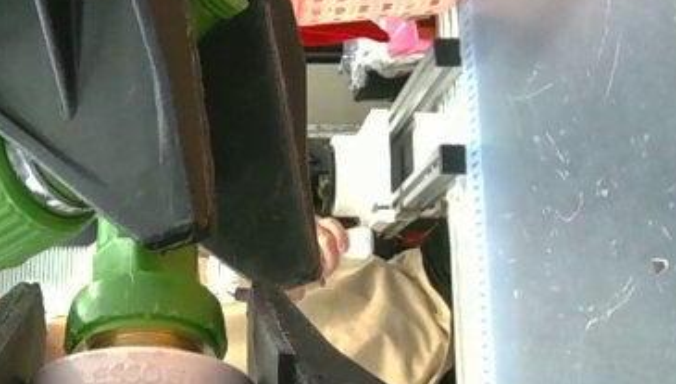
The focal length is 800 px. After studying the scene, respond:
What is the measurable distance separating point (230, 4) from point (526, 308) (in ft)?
1.700

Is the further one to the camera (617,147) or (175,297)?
(617,147)

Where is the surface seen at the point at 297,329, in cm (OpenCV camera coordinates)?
(-0.6, 2.0, 11.5)

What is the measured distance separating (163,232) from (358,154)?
3.160 feet

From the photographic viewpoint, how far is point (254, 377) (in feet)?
0.397

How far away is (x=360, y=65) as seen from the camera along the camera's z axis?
150.56 inches

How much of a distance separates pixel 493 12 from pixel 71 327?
649 mm

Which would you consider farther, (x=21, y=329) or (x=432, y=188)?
(x=432, y=188)

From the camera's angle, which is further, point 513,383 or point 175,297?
point 513,383

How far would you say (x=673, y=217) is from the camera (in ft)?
1.456

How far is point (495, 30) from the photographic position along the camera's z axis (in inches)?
28.50

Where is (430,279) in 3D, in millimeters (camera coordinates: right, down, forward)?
(120, 121, 1149)

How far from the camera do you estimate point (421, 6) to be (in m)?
0.811

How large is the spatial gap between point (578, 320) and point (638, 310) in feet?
0.253

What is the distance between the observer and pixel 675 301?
0.440 meters

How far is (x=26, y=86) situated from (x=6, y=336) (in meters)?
0.062

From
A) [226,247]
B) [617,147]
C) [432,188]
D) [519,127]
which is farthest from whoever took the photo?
[432,188]

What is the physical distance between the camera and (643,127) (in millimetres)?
472

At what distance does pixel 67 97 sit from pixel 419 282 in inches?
40.82

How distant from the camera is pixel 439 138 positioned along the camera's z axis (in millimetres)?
904

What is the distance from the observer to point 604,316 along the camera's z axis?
51.5 centimetres

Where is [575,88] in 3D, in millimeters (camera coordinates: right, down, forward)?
(151, -68, 563)

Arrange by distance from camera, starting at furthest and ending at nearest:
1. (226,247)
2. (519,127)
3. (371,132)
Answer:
(371,132)
(519,127)
(226,247)
